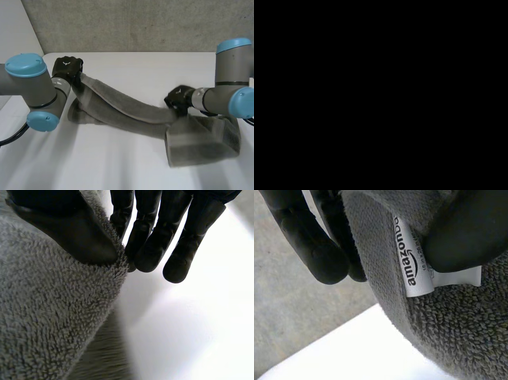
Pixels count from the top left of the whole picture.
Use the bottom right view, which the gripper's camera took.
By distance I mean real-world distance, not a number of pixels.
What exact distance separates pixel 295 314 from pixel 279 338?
66 mm

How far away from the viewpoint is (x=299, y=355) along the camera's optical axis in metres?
0.579

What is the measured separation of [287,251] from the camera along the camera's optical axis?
55.7 centimetres

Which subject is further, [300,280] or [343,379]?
[300,280]

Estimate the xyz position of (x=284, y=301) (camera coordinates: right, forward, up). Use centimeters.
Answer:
(-20.9, 57.9, -3.7)

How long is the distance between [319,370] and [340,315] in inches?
6.45

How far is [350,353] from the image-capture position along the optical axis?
456 millimetres

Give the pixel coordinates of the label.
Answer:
(411,263)

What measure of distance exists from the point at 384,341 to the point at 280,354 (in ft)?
0.966

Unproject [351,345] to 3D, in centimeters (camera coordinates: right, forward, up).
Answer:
(-5.4, 47.9, -11.2)

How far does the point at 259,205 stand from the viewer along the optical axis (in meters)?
0.531

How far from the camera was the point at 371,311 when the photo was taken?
0.576 meters

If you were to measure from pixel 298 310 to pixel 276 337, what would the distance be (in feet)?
0.255

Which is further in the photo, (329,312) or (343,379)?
(329,312)

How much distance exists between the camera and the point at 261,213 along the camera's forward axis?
1.752 ft

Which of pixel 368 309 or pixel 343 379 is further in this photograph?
pixel 368 309

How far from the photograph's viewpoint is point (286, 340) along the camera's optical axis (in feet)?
1.956

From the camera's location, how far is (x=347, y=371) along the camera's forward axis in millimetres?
407
